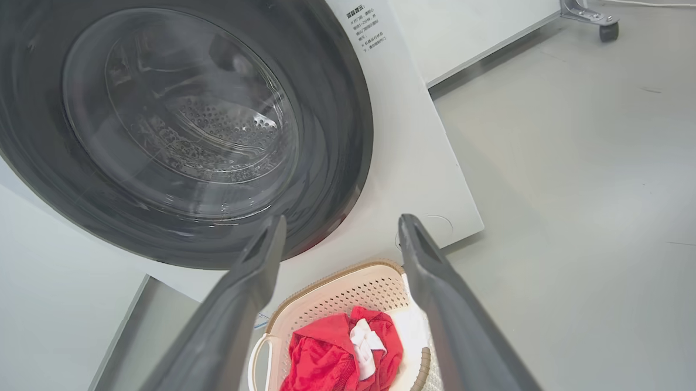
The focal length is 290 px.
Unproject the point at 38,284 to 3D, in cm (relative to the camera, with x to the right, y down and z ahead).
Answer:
(-105.1, 30.1, 93.9)

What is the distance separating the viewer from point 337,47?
0.330 m

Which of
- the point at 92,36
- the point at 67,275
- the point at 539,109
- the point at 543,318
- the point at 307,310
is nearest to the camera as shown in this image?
the point at 92,36

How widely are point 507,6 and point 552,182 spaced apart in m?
0.639

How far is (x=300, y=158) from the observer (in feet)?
1.418

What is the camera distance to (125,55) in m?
0.351

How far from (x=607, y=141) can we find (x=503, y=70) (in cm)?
52.0

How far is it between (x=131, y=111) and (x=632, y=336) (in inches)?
29.48

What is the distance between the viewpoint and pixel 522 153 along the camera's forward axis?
0.705 m

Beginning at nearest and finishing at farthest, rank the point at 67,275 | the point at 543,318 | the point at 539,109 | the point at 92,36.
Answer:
the point at 92,36, the point at 543,318, the point at 539,109, the point at 67,275

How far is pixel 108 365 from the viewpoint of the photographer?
1.054 metres

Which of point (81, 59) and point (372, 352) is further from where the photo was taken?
point (372, 352)

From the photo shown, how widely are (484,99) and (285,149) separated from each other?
784mm

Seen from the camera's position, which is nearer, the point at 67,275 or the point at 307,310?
the point at 307,310

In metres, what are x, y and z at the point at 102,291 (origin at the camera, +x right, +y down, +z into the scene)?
(-0.953, 0.370, 1.091)

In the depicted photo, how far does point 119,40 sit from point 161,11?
6.6 centimetres

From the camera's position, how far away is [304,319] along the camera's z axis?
0.560 meters

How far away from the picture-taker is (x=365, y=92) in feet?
1.196

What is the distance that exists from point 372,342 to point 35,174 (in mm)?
555

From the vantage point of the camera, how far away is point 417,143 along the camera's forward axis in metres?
0.448

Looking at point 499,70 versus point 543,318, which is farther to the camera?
point 499,70

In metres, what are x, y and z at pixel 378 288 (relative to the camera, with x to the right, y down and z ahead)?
(0.056, 0.170, 0.516)

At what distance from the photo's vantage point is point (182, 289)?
0.583 metres
